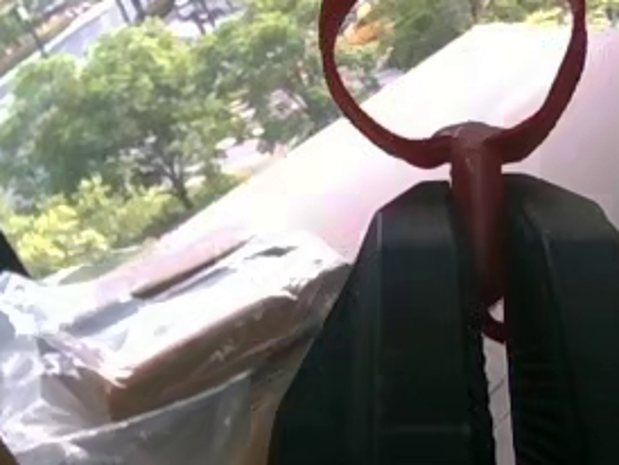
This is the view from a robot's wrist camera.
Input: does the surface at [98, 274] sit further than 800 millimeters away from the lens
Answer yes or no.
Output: No.
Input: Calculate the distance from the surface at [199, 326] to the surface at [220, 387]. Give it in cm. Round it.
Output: About 3 centimeters.
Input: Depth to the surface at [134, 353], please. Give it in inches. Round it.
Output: About 18 inches.
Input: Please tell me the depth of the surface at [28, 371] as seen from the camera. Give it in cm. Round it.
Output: About 46 centimeters.
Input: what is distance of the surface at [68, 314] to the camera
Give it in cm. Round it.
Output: About 49 centimeters.
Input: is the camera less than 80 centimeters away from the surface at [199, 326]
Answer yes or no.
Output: Yes.
